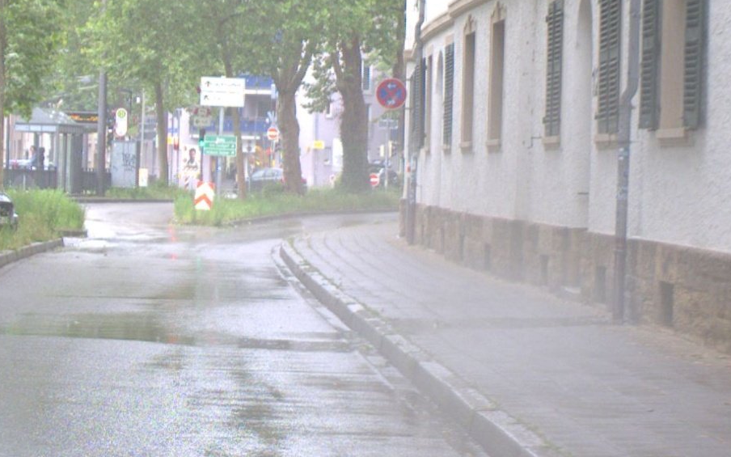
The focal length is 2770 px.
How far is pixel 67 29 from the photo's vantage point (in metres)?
63.4

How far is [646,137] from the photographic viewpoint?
25499 millimetres

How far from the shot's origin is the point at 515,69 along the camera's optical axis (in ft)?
120

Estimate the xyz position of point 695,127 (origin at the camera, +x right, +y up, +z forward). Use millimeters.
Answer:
(2879, 878, 24463)

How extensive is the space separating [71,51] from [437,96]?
1452 centimetres

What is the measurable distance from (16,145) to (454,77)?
59.2 feet

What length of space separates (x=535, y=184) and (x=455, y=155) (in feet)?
40.3

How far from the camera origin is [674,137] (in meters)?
25.2

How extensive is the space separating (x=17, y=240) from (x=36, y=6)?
2089 centimetres

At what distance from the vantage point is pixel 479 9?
39.8 meters

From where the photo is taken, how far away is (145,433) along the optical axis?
15.0m

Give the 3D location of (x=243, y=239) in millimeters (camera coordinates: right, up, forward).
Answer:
(-3501, -299, 79825)

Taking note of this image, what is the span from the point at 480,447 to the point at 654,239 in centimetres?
1098

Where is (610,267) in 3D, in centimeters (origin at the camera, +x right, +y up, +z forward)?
(247, -39, 2832)

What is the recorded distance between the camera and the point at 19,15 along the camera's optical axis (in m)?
63.1

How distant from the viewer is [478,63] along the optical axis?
4078cm

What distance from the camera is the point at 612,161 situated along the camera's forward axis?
3003cm

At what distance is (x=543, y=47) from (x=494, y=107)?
19.5 ft
